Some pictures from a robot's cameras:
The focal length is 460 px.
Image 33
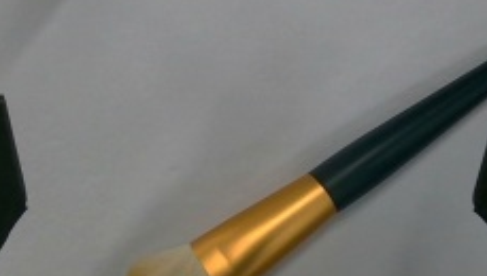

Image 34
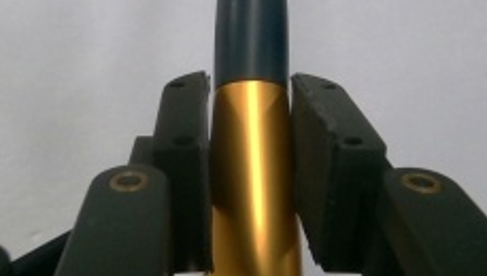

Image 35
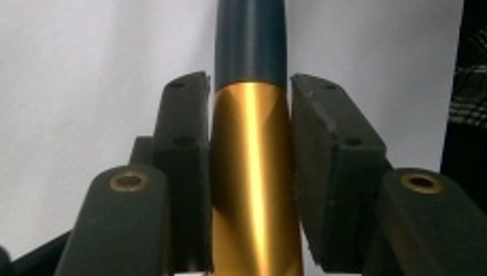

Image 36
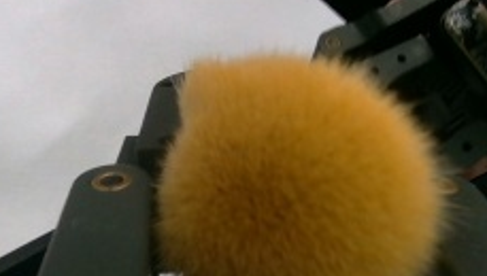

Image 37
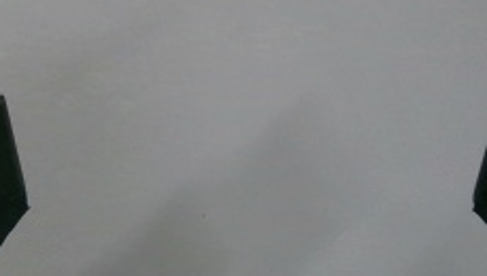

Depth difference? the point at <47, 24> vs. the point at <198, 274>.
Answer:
1.2 inches.
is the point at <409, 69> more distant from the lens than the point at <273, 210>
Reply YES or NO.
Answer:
YES.
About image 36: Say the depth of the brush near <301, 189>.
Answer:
2.6 inches.
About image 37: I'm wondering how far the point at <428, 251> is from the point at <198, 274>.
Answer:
3.1 inches.
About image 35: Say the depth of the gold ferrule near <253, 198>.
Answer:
3.3 inches.
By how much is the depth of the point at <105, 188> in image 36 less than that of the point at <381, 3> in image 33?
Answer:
3.8 inches.
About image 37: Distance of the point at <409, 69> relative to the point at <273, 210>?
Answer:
3.3 inches.
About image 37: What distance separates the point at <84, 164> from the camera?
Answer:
5.9 inches.
